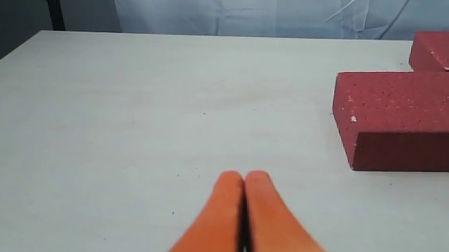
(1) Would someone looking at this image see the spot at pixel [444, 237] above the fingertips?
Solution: no
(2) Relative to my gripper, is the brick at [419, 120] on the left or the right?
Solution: right
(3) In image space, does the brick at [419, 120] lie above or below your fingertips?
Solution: above
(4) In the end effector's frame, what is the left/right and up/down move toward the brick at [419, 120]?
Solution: right 0.170 meters, down 0.084 meters
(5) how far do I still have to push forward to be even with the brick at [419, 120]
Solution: approximately 0.249 meters
